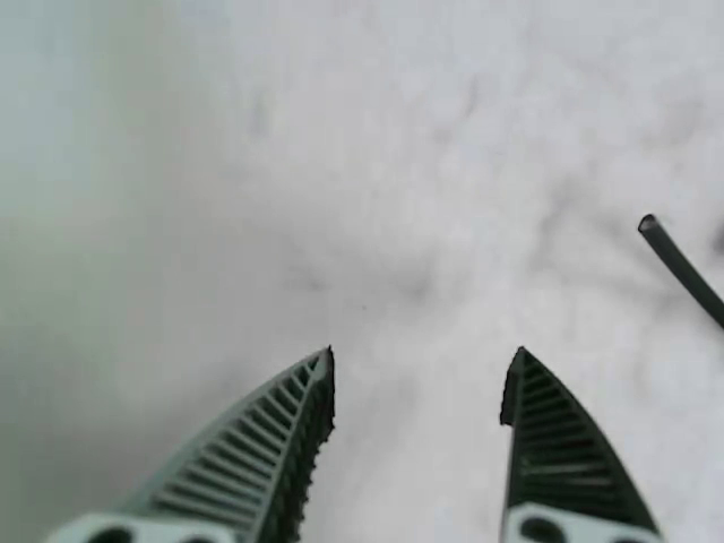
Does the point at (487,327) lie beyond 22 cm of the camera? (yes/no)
no
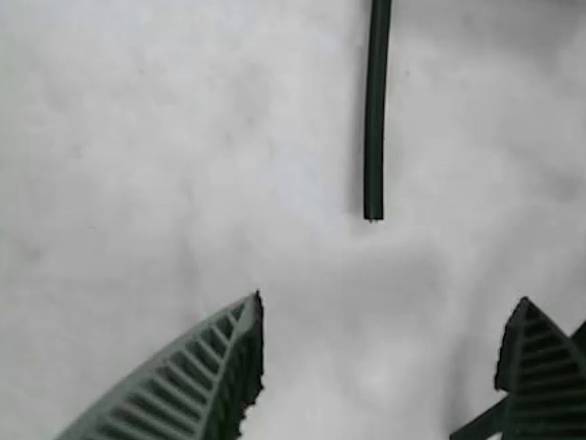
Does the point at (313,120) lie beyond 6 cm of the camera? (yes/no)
yes
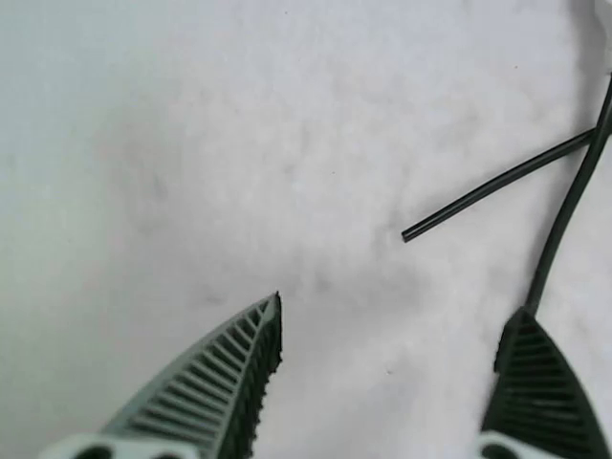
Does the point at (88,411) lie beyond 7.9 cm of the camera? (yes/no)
yes
